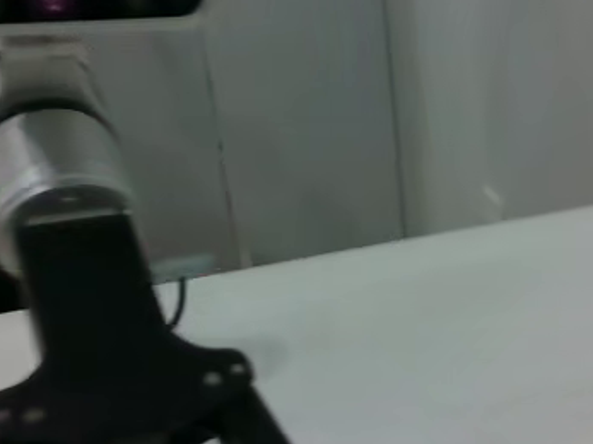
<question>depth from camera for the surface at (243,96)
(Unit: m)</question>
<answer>2.05</answer>
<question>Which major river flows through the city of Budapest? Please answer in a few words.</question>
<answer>The Danube</answer>
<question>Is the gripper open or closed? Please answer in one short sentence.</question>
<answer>It cannot be determined from this photo, as too little of the gripper is clearly visible.</answer>
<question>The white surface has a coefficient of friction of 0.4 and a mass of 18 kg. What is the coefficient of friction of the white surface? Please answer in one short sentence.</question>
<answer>The coefficient of friction of the white surface is 0.4.</answer>
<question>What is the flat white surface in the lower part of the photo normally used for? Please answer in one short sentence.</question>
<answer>It is normally used to support objects while they are being worked on.</answer>
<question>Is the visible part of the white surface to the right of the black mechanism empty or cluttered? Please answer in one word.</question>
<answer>Empty</answer>
